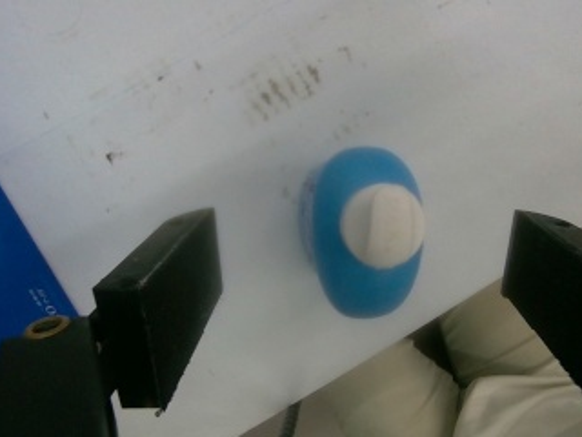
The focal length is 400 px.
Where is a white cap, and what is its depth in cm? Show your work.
Location: (382, 224)
Endpoints: (354, 195), (413, 254)
Size in pixels = sqrt((413 - 354)^2 + (254 - 195)^2) = 83 px
Actual size ≈ 3.2 cm
Depth = focal length * actual size / size in pixels = 400 * 3.2 / 83 = 15.4 cm
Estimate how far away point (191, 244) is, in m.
0.09
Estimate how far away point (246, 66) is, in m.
0.33
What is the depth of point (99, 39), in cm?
31.2
